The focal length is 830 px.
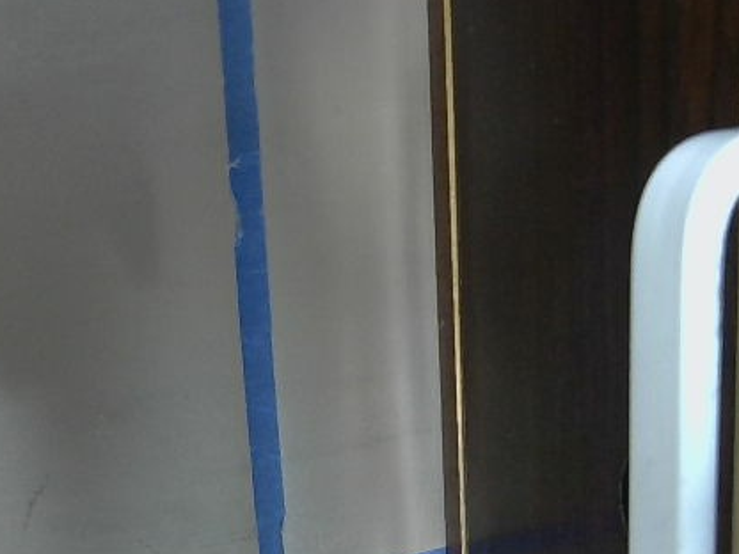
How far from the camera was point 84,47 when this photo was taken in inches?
9.39

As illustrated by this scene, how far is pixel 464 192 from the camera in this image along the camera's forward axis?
0.873ft

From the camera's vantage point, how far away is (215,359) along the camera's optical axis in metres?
0.268

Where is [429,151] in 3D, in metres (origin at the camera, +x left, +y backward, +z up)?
(-0.020, -0.285, 0.043)

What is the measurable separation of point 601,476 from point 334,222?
0.118 metres

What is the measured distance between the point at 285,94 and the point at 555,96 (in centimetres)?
8.9

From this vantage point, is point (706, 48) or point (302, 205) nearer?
point (706, 48)

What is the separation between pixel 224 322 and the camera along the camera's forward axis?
0.267 m

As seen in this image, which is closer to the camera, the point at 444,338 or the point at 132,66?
the point at 132,66

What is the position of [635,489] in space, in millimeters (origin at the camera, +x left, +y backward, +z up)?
(-46, -143, -37)

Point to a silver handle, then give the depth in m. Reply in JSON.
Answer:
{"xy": [684, 411], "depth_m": 0.133}

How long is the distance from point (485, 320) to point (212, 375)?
0.089 m

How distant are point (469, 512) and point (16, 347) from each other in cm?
15.6

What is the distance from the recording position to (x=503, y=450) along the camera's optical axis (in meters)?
0.259

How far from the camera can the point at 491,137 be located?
0.811ft

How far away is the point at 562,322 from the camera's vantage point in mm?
222

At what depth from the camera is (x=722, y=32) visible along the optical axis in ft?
0.530

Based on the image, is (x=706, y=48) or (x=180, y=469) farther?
(x=180, y=469)
